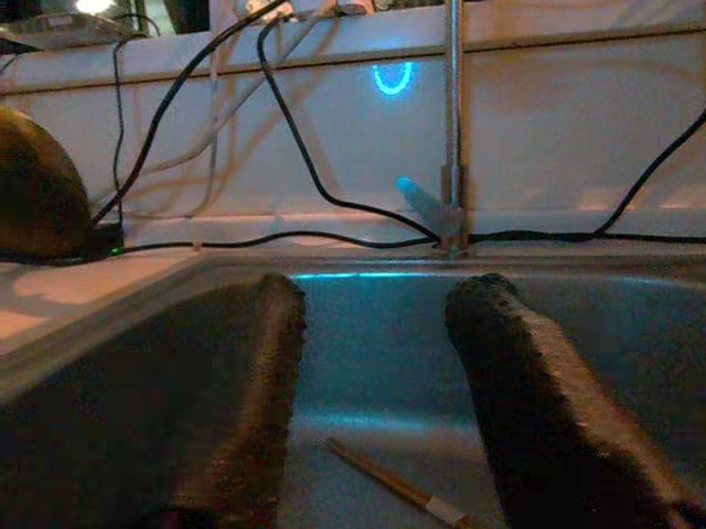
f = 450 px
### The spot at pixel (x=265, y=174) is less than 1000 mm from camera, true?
Yes.

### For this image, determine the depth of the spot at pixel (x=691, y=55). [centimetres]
Looks like 38.2 cm.

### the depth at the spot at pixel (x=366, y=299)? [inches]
Somewhere near 16.4 in.

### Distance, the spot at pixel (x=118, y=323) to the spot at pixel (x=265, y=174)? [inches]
Best guess: 9.7 in.

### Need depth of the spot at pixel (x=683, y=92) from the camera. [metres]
About 0.392 m.

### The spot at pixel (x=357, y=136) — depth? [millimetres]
It's about 467 mm away.

